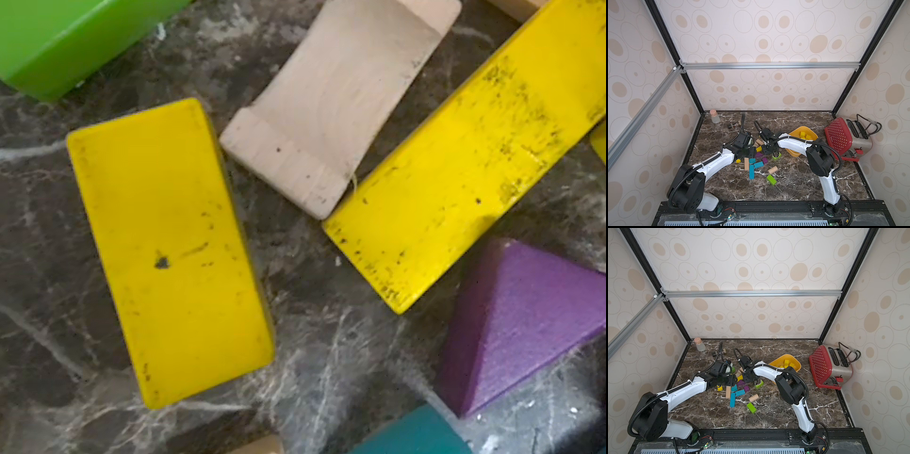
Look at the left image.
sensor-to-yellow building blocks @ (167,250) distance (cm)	15
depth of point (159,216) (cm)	15
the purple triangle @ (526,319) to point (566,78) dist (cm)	6
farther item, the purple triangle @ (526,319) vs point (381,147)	point (381,147)
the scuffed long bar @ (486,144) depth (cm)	15
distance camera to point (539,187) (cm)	18
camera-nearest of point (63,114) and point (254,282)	point (254,282)
